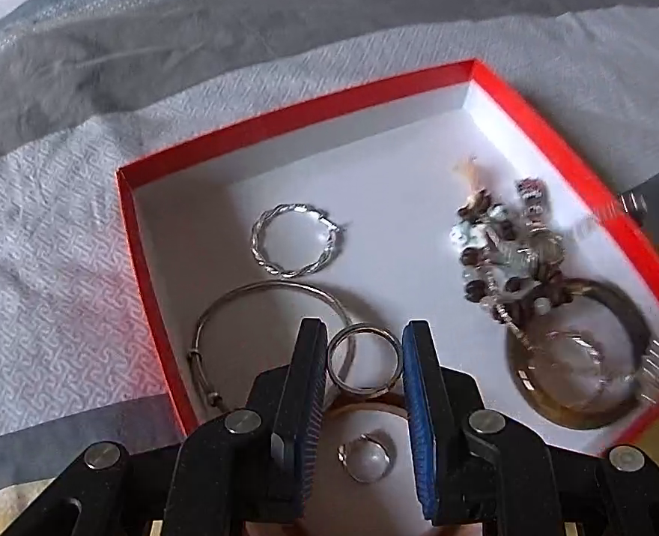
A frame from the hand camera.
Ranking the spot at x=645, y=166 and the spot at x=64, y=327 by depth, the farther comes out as the spot at x=645, y=166.
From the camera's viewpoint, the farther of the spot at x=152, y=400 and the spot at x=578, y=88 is the spot at x=578, y=88.
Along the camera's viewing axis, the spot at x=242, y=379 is 18.7 centimeters out.
